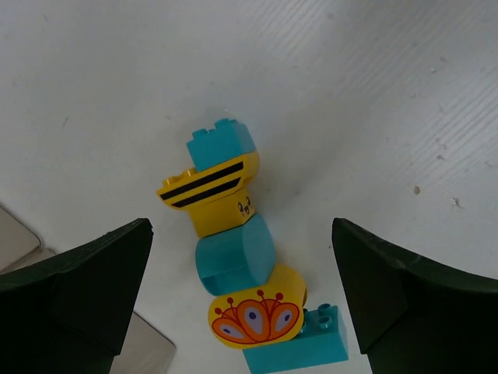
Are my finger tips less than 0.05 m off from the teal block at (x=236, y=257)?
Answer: Yes
